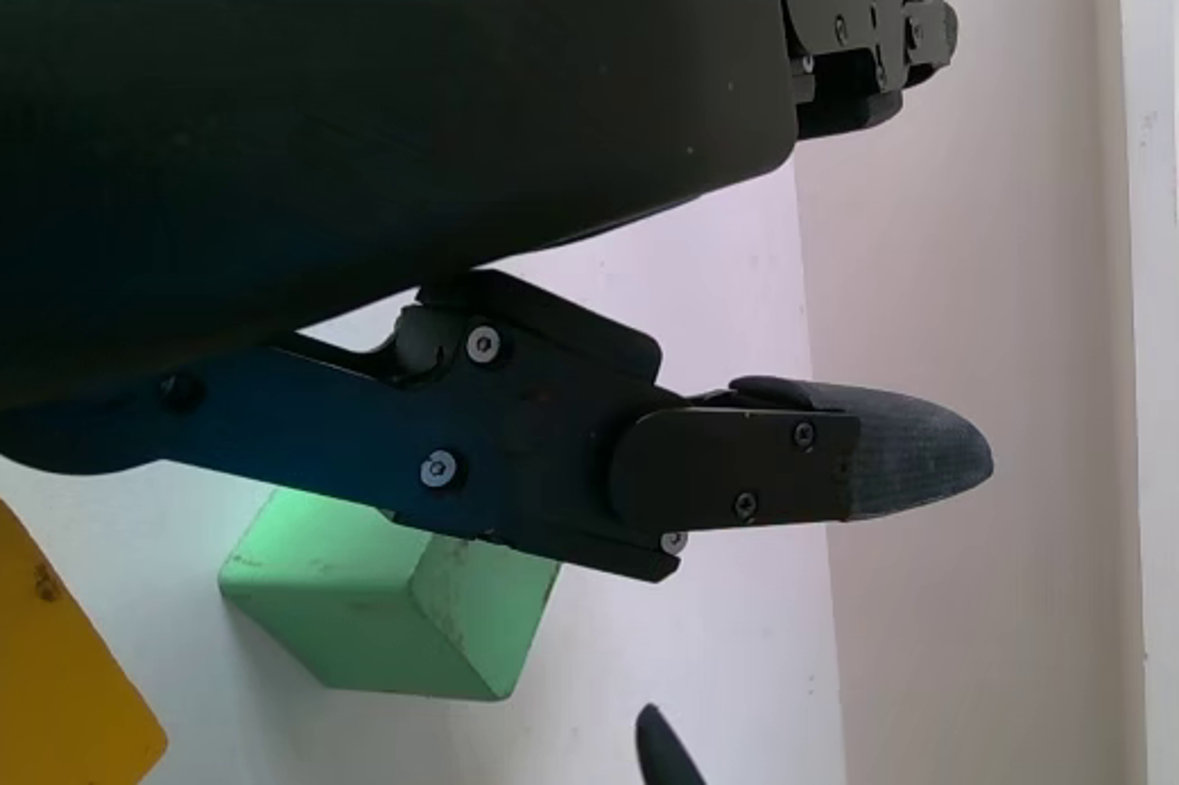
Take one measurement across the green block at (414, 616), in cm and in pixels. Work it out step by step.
Real size ~ 6.2 cm
Edge pixels: (224, 561), (528, 649)
Size in pixels = sqrt((528 - 224)**2 + (649 - 561)**2) = 316 px
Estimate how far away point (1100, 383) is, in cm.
54.3
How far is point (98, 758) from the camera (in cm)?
10.4
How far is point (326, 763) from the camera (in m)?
0.198
